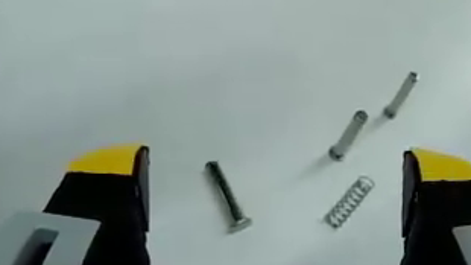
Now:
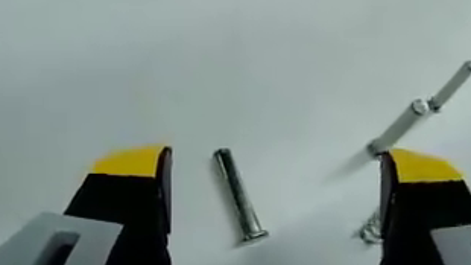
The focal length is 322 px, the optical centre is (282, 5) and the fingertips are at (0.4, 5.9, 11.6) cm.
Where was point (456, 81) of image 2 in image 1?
[405, 90]
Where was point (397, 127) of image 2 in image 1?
[348, 133]
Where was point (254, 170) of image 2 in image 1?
[239, 174]
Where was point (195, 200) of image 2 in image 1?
[193, 200]
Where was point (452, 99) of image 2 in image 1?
[404, 106]
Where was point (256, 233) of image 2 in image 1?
[241, 221]
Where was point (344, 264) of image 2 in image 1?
[316, 242]
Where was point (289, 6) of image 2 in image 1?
[260, 41]
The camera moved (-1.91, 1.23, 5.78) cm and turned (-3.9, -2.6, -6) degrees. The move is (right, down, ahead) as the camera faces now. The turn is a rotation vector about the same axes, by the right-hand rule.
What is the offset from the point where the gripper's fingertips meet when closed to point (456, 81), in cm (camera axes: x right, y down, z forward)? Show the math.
Match in image 1: (405, 90)
Lens distortion: too large to triangulate
Depth by eye ≈ 23.4 cm
Right of the camera ≈ 14.5 cm
Down from the camera ≈ 6.3 cm
From the fingertips = (right, down, depth) - fingertips = (14.5, 6.3, 23.4) - (0.4, 5.9, 11.6) = (14.1, 0.4, 11.8) cm
Between the fingers? no
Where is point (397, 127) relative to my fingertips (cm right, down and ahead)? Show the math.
Match in image 1: (348, 133)
Lens distortion: too large to triangulate
Depth by eye ≈ 18.7 cm
Right of the camera ≈ 7.4 cm
Down from the camera ≈ 7.8 cm
From the fingertips = (right, down, depth) - fingertips = (7.4, 7.8, 18.7) - (0.4, 5.9, 11.6) = (7.0, 1.9, 7.1) cm
Between the fingers? no
